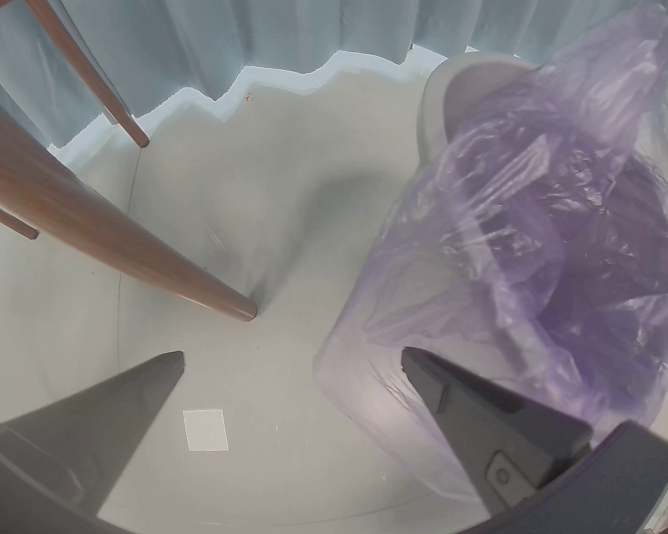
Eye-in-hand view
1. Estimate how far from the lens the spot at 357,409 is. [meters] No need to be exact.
I'd say 0.27 meters.
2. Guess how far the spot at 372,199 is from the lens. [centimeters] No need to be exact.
It's about 35 centimeters away.
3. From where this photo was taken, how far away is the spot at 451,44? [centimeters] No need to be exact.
Depth: 42 centimeters.
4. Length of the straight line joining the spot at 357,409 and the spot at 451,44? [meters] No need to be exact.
It comes to 0.75 meters.
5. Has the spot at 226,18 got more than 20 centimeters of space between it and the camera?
Yep.
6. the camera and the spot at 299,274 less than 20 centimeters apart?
Nope.
